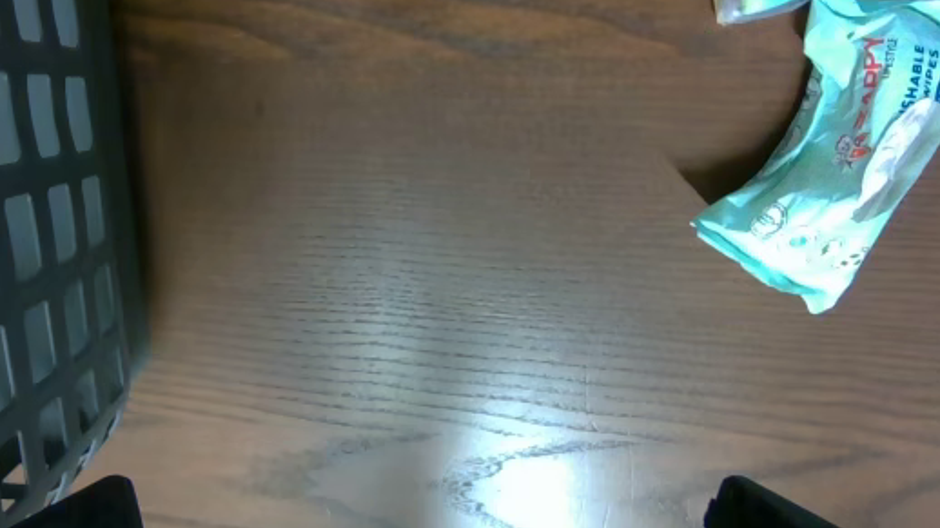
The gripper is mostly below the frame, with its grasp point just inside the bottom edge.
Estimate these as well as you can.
Prompt: How much further along its pointing direction must the tool tip go to reach the level of the teal wipes packet at (899, 51) in cm? Round it. Use a full sentence.
Response: Looking down the gripper's axis, the fingertips are behind the teal wipes packet at (899, 51) by 14 centimetres.

Prompt: I'm the arm. In my wrist camera, how far is the teal wipes packet at (899, 51) above or below where I'm pointing in cm? Round it. Use a full sentence.
Response: Seen from the wrist camera, the teal wipes packet at (899, 51) sits off the gripper axis vertically, at 6 centimetres up.

Prompt: The teal wipes packet at (899, 51) on the left side of the tool? (yes/no)
Response: No.

